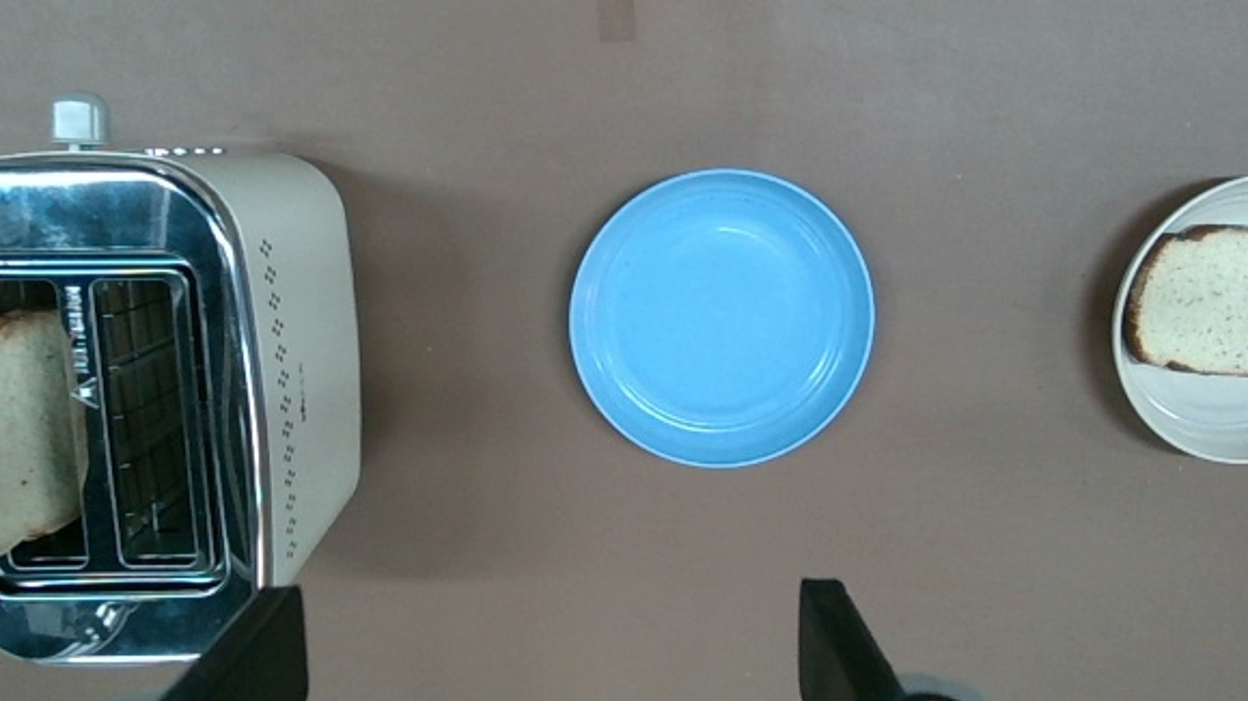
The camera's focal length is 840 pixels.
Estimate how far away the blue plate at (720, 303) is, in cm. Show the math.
Physical size ≈ 20.0 cm
Edge pixels: (570, 319), (874, 319)
Size in pixels = 874 − 570 = 304 px
Distance from the camera = focal length × physical size / size in pixels = 840 × 20.0 / 304 = 55.3 cm
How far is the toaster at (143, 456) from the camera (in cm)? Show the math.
Physical size ≈ 24.9 cm
Edge pixels: (124, 151), (156, 661)
Size in pixels = √((156 − 124)² + (661 − 151)²) = 511 px
Distance from the camera = focal length × physical size / size in pixels = 840 × 24.9 / 511 = 40.9 cm
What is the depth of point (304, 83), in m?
0.536
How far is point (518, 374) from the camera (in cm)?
57.1
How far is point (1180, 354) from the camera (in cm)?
55.6
